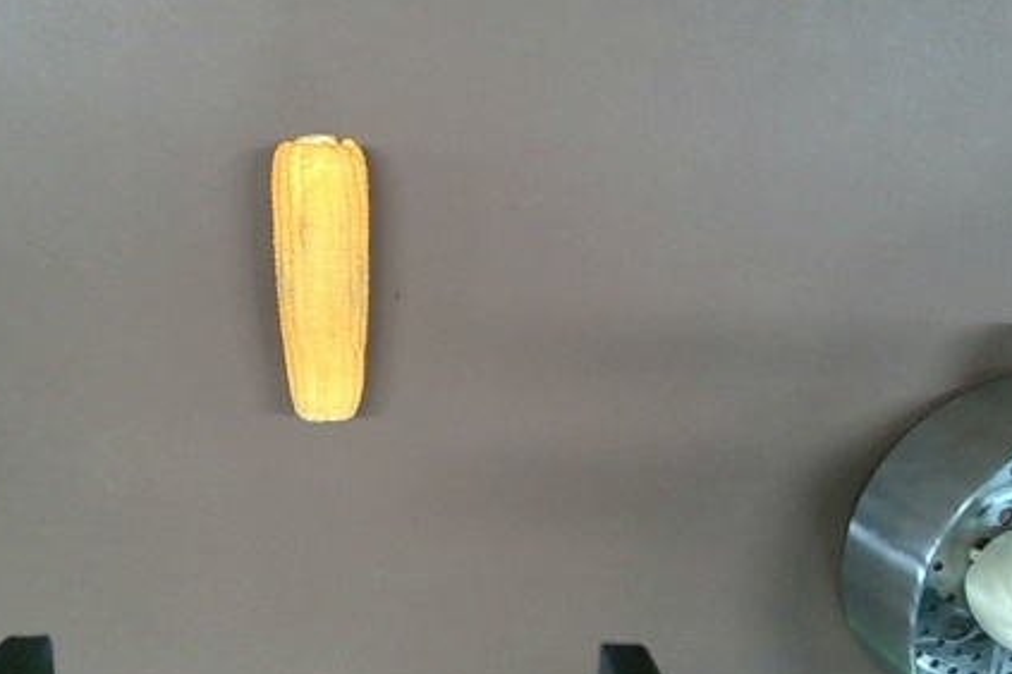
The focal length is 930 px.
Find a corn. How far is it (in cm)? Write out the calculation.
Location: (319, 170)
Edges: (319, 135), (319, 419)
Span in pixels = 419 - 135 = 284 px
Physical span ≈ 15.3 cm
Distance from the camera = focal length × physical span / span in pixels = 930 × 15.3 / 284 = 50.1 cm
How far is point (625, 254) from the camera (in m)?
0.53
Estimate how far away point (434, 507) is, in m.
0.56
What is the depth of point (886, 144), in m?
0.52
